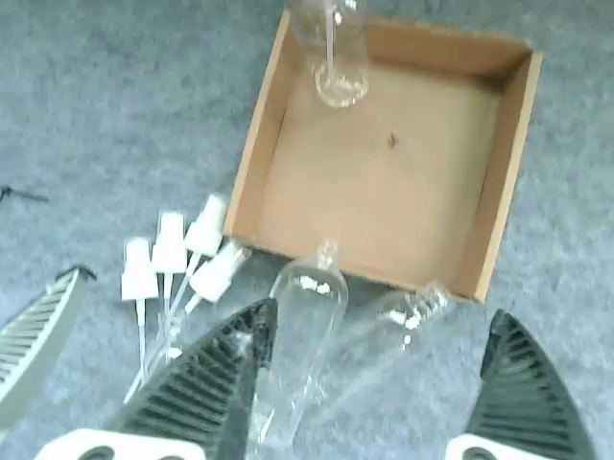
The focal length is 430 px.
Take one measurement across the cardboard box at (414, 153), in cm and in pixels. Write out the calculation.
Physical size ≈ 15.4 cm
Edges: (253, 114), (515, 178)
Size in the image = √((515 − 253)² + (178 − 114)²) = 270 px
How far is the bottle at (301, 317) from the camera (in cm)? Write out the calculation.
Physical size ≈ 13.7 cm
Edges: (255, 441), (330, 242)
Size in the image = √((330 − 255)² + (441 − 242)²) = 213 px
Depth = focal length × physical size ÷ size in the image = 430 × 13.7 ÷ 213 = 27.7 cm
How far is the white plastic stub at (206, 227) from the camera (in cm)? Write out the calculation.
Physical size ≈ 4.1 cm
Edges: (199, 253), (216, 195)
Size in the image = √((216 − 199)² + (253 − 195)²) = 60 px
Depth = focal length × physical size ÷ size in the image = 430 × 4.1 ÷ 60 = 29.4 cm
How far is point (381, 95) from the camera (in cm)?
29.1
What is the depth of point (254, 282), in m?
0.288
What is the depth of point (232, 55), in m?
0.311
